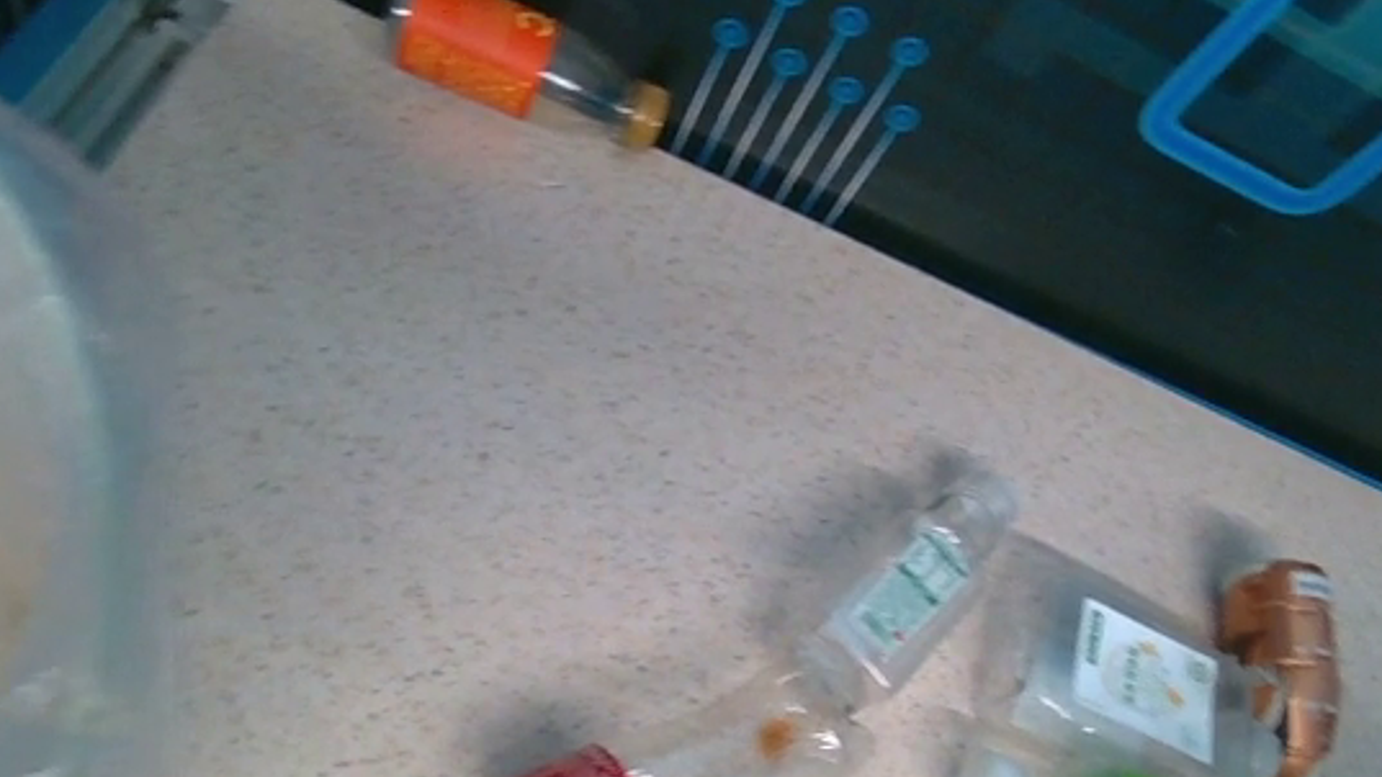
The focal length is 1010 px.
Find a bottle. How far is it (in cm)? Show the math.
Position in the image: (461, 34)
Opposite edges: (390, 4), (660, 125)
Apparent size = √((660 - 390)² + (125 - 4)²) = 296 px
Real size ≈ 15.7 cm
Distance from the camera = focal length × real size / apparent size = 1010 × 15.7 / 296 = 53.6 cm
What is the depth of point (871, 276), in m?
0.641
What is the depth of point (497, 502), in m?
0.486
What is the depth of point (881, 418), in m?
0.595
